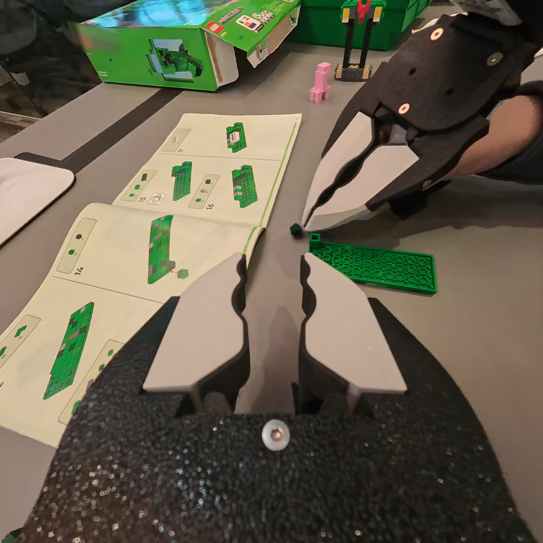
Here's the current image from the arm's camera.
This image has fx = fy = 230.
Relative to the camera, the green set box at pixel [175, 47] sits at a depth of 0.355 m.
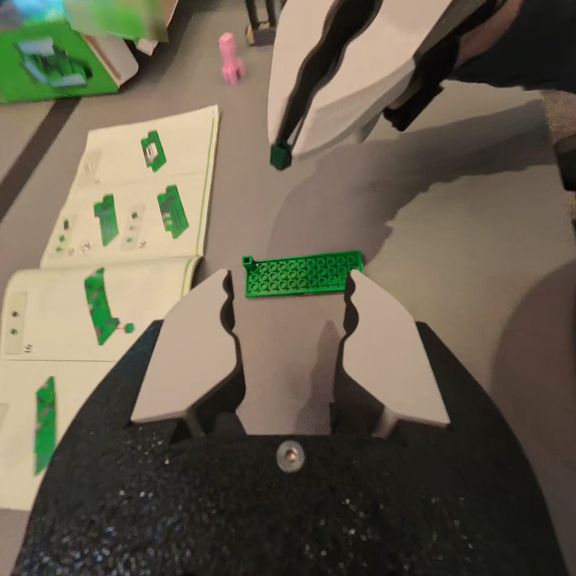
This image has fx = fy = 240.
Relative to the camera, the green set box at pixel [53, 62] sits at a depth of 0.315 m.
